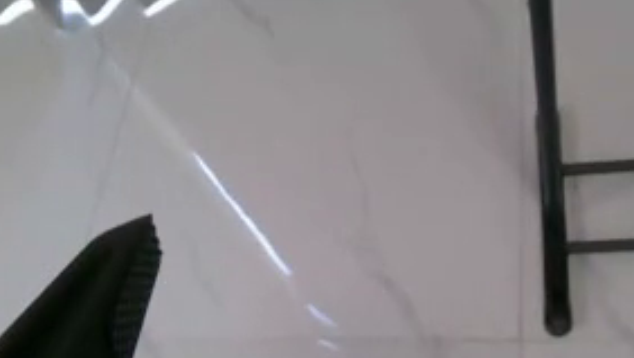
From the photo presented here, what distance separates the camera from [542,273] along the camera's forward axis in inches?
42.78

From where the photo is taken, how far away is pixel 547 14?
770 mm

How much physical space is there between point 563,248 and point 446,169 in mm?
257

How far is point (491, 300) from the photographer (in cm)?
110.1

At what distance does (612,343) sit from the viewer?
1013 millimetres

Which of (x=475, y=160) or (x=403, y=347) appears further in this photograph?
(x=475, y=160)

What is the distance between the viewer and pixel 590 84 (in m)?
1.256

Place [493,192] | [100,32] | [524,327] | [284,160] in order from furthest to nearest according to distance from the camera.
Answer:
[100,32], [284,160], [493,192], [524,327]

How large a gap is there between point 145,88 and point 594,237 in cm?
93.0

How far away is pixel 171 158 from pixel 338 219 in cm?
37.0

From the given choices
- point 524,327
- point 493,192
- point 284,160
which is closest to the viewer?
point 524,327

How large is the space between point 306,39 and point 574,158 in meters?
0.586

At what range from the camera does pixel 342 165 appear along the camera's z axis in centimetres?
131.3

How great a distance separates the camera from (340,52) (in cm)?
144.8

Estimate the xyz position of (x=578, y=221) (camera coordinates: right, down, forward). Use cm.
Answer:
(41.5, 6.7, 112.8)

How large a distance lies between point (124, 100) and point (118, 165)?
156mm

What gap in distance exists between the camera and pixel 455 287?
3.707 ft

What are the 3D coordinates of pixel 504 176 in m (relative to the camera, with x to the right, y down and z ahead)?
(0.315, -0.003, 1.211)

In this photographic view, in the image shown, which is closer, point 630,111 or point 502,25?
point 630,111

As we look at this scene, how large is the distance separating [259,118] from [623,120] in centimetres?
65.7

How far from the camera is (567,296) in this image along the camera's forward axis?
3.437 ft

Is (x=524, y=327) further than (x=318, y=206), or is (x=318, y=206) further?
(x=318, y=206)

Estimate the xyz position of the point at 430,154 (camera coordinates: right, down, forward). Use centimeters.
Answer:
(19.9, -4.1, 127.3)
